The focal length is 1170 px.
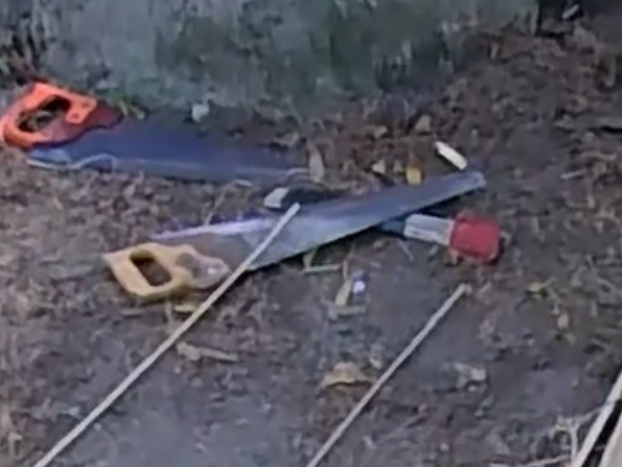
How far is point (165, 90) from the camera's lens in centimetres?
187.9

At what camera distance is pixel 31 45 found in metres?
1.898

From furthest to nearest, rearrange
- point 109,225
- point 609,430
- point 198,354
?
point 109,225 > point 198,354 > point 609,430

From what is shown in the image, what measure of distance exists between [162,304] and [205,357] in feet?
0.349

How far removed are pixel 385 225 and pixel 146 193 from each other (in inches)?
13.72

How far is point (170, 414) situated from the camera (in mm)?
1373

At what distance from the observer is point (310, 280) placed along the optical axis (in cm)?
155.4

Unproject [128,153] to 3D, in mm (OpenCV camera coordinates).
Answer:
(-270, -117, 1752)

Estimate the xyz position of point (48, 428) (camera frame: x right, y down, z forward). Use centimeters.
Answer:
(-30.5, 22.7, 135.6)

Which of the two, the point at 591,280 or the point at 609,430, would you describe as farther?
the point at 591,280

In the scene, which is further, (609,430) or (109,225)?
(109,225)

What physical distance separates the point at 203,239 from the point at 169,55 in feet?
1.253

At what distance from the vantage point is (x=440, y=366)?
4.684 feet

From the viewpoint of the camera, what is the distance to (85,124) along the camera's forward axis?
1788 millimetres

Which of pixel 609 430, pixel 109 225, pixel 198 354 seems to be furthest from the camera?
pixel 109 225

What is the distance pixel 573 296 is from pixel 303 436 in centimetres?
41.5

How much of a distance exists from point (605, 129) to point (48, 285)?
815 millimetres

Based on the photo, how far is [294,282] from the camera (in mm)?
1549

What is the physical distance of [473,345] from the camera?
4.774 feet

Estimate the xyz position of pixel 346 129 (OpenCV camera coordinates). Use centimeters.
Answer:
(5.3, -15.4, 176.4)

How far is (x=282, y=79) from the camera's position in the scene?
1848mm

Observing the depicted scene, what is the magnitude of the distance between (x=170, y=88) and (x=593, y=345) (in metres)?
0.804
